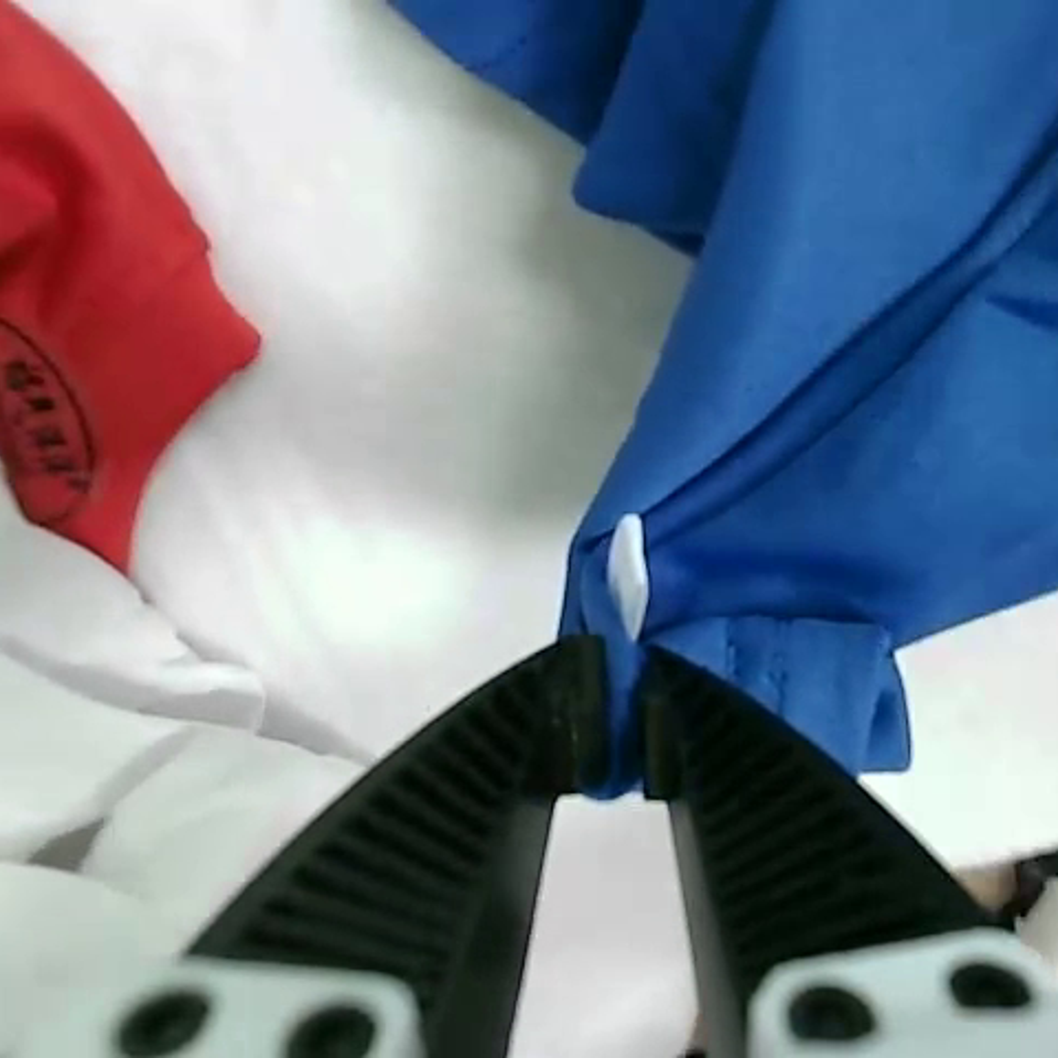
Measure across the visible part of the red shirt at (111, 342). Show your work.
Physical span ≈ 6.9 cm
Edge pixels: (111, 95), (111, 565)
Apparent span = 565 - 95 = 470 px
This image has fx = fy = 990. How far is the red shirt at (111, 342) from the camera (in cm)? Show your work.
Distance = focal length × physical span / apparent span = 990 × 6.9 / 470 = 14.5 cm
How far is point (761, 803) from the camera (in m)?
0.098
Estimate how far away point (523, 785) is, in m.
0.104
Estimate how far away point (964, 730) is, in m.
0.202
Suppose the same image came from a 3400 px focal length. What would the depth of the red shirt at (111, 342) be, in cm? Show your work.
Distance = focal length × physical span / apparent span = 3400 × 6.9 / 470 = 49.9 cm
